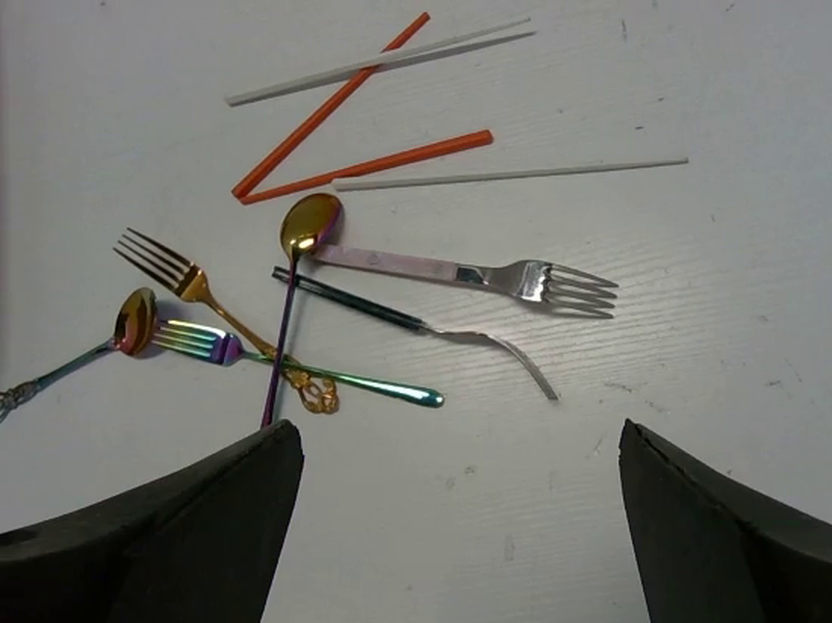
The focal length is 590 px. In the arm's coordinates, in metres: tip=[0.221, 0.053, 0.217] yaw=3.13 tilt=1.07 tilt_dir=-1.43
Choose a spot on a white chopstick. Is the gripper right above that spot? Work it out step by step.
White chopstick: at (391, 56)
Where the gripper would land: (565, 455)
Gap right in the image ≈ -0.117 m
Gap up in the image ≈ 0.276 m
Image right, in the arm's axes = (cos(yaw), sin(yaw)) = (cos(3.13), sin(3.13)) = (-1.000, 0.012)
Image up, in the arm's axes = (-sin(yaw), cos(yaw)) = (-0.012, -1.000)
Move = gap right · image right + gap up · image up = -0.117 · (-1.000, 0.012) + 0.276 · (-0.012, -1.000) = (0.114, -0.277) m
Goal = tip + move = (0.221, 0.053) + (0.114, -0.277) = (0.335, -0.224) m
Distance to move = √(0.114² + (-0.277)²) = 0.300 m
Lined up (within 0.02 m)? 0.300 ≥ 0.02, so no
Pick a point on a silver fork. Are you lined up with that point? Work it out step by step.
Silver fork: at (552, 286)
Where the gripper would land: (565, 455)
Gap right in the image ≈ -0.006 m
Gap up in the image ≈ 0.102 m
Image right, in the arm's axes = (cos(yaw), sin(yaw)) = (cos(3.13), sin(3.13)) = (-1.000, 0.012)
Image up, in the arm's axes = (-sin(yaw), cos(yaw)) = (-0.012, -1.000)
Move = gap right · image right + gap up · image up = -0.006 · (-1.000, 0.012) + 0.102 · (-0.012, -1.000) = (0.005, -0.102) m
Goal = tip + move = (0.221, 0.053) + (0.005, -0.102) = (0.226, -0.049) m
Distance to move = √(0.005² + (-0.102)²) = 0.102 m
Lined up (within 0.02 m)? 0.102 ≥ 0.02, so no
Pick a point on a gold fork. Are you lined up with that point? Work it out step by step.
Gold fork: at (173, 271)
Where the gripper would land: (565, 455)
Gap right in the image ≈ -0.286 m
Gap up in the image ≈ 0.133 m
Image right, in the arm's axes = (cos(yaw), sin(yaw)) = (cos(3.13), sin(3.13)) = (-1.000, 0.012)
Image up, in the arm's axes = (-sin(yaw), cos(yaw)) = (-0.012, -1.000)
Move = gap right · image right + gap up · image up = -0.286 · (-1.000, 0.012) + 0.133 · (-0.012, -1.000) = (0.284, -0.136) m
Goal = tip + move = (0.221, 0.053) + (0.284, -0.136) = (0.505, -0.083) m
Distance to move = √(0.284² + (-0.136)²) = 0.315 m
Lined up (within 0.02 m)? 0.315 ≥ 0.02, so no
